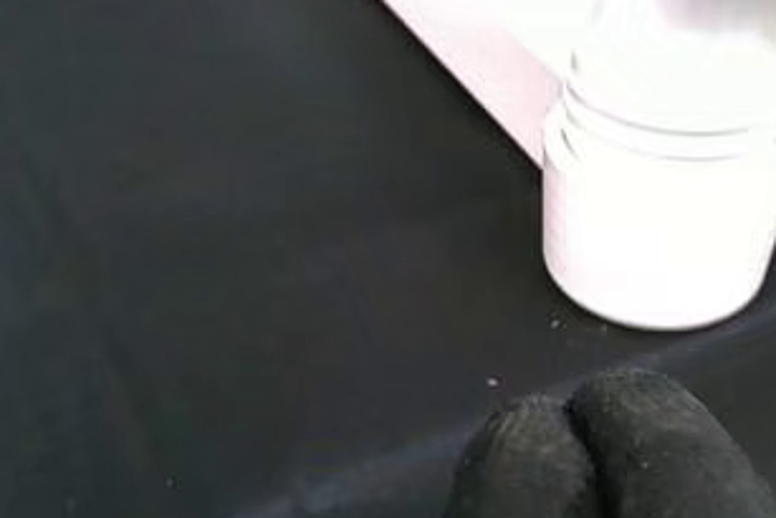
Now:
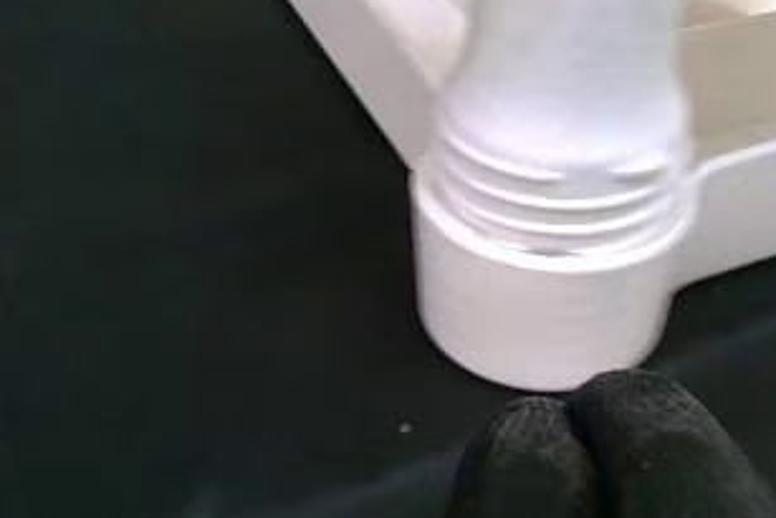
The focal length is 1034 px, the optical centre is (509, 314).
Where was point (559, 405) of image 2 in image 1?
on the gripper
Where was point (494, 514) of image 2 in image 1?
on the gripper
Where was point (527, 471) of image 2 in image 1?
on the gripper
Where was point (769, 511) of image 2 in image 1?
on the gripper
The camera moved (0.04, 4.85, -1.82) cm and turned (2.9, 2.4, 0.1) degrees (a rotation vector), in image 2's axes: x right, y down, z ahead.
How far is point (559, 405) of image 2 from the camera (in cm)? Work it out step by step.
In image 1: it moves with the camera, so can't triangulate
Depth ≈ 9.5 cm
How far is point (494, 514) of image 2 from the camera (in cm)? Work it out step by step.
In image 1: it moves with the camera, so can't triangulate
Depth ≈ 7.2 cm
